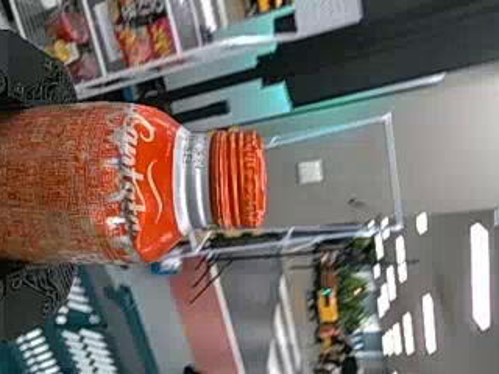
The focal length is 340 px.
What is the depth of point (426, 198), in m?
1.859
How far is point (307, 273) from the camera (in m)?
4.444
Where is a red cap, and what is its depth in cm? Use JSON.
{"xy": [239, 175], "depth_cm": 12.6}
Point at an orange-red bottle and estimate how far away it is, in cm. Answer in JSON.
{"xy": [83, 183], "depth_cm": 11.9}
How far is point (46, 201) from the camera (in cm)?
12.4
